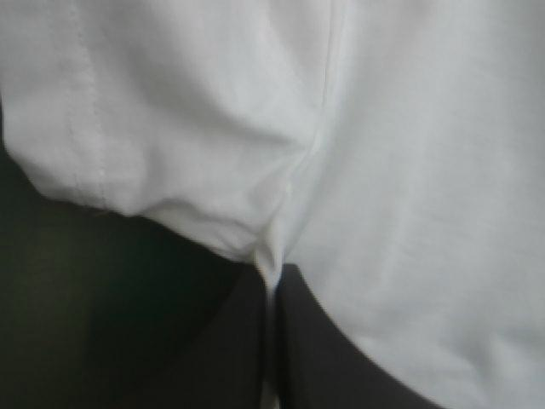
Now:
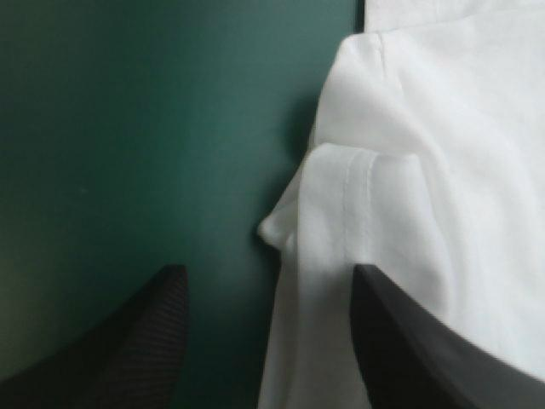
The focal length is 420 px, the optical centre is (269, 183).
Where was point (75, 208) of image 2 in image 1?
out of view
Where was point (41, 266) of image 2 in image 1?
out of view
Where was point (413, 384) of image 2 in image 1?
on the gripper
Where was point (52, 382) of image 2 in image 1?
on the gripper
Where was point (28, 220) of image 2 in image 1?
out of view
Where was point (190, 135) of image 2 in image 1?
out of view
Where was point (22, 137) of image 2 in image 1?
out of view
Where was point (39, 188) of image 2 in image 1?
out of view
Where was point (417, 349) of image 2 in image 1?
on the gripper
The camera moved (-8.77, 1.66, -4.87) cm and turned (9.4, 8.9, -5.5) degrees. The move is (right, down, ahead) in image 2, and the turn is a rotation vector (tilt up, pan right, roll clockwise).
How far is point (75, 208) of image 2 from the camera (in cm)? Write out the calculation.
Same point in image 1: out of view, so can't triangulate
Estimated depth ≈ 14.2 cm
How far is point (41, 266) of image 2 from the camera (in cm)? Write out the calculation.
Same point in image 1: out of view, so can't triangulate
Estimated depth ≈ 13.6 cm
